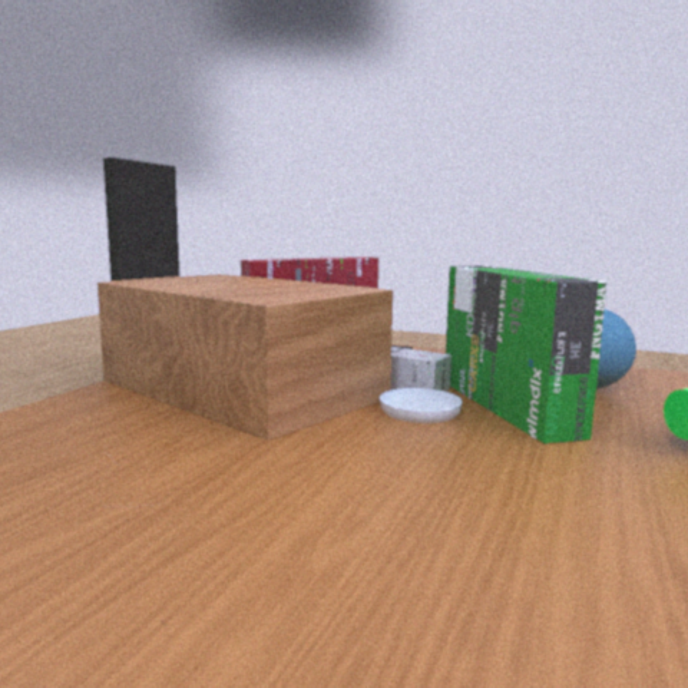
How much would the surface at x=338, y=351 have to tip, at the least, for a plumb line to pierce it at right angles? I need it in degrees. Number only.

90

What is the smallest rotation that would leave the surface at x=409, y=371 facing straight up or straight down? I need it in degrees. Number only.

90

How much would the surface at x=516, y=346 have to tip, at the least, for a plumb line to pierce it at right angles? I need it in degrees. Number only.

90

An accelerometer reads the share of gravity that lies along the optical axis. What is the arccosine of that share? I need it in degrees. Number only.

79

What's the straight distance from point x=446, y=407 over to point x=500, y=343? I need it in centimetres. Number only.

6

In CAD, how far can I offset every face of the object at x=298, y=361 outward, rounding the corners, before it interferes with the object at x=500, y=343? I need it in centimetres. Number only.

6

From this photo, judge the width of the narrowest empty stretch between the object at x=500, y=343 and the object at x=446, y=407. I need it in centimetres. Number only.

2

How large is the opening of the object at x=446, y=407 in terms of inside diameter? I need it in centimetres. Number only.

6

